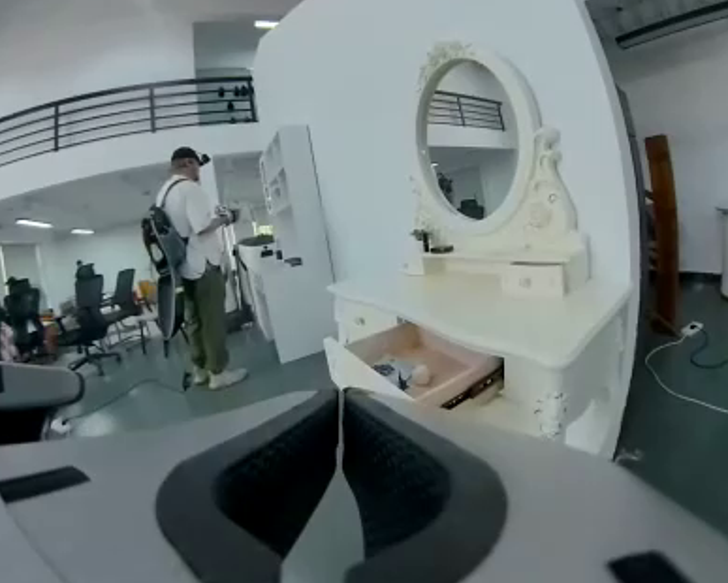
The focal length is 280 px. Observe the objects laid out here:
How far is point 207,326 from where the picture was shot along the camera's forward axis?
1951 millimetres

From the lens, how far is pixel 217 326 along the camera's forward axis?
1.983 metres

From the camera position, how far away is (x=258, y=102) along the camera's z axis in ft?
10.638

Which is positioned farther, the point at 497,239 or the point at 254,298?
the point at 254,298

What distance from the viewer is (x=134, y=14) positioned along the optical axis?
7.591 ft

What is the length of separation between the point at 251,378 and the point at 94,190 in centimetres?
391.4

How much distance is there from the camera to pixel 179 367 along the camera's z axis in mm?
2334

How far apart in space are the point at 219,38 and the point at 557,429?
232.91 inches

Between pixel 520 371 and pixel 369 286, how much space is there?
66.1cm

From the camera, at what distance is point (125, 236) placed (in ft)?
11.718

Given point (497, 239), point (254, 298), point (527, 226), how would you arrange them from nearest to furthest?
point (527, 226) < point (497, 239) < point (254, 298)

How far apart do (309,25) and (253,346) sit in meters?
2.848

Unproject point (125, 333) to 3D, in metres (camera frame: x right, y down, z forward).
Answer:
(-3.105, 0.666, 3.056)

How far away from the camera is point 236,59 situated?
3495 mm

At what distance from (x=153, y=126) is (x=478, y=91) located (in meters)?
4.206

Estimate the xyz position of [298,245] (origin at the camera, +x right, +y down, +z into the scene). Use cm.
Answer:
(-51.8, -35.6, 216.6)

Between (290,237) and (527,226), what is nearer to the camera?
(527,226)

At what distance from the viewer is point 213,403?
175.7 cm

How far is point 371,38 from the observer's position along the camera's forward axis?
42.27 inches

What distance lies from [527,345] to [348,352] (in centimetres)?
35.5

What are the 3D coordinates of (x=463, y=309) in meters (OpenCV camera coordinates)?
(0.243, 0.047, 0.684)

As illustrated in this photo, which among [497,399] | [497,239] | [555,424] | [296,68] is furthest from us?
[296,68]

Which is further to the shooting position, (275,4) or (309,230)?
(275,4)
